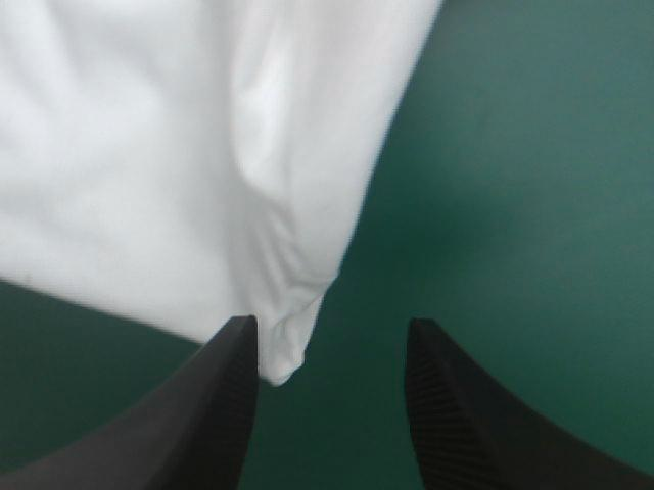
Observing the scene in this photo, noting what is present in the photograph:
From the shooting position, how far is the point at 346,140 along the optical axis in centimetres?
17.5

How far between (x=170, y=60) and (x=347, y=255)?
0.305ft

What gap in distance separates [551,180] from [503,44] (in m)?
0.047

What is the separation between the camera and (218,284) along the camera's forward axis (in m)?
0.196

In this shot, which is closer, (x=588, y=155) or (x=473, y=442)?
(x=473, y=442)

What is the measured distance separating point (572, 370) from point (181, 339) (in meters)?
0.149

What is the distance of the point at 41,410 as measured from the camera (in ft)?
0.720

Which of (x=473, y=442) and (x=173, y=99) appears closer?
(x=473, y=442)

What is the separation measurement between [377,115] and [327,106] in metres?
0.017

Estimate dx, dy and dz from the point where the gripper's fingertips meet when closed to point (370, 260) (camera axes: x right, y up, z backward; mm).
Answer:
(15, 18, -64)

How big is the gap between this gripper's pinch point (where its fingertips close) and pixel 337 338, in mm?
74

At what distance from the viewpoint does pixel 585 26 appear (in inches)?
6.19

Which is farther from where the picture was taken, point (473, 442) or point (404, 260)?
point (404, 260)

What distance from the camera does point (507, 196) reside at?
0.570ft

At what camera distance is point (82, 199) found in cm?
19.3

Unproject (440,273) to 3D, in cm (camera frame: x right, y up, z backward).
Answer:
(4.2, -1.9, -18.3)

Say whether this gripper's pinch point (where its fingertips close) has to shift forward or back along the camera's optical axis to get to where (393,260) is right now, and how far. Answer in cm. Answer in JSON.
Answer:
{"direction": "forward", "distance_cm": 6.2}

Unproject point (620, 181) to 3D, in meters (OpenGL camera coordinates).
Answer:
(0.097, 0.013, -0.168)

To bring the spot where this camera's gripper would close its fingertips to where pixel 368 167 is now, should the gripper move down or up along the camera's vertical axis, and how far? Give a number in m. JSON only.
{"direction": "up", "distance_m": 0.051}

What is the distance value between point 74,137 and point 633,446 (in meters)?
0.235

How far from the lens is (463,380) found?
0.294 feet

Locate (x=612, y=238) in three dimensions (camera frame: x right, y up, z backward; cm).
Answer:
(9.7, -0.6, -17.2)

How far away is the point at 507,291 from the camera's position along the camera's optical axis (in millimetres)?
182

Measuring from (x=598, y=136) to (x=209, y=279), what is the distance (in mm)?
145

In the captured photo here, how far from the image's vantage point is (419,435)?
0.107 meters
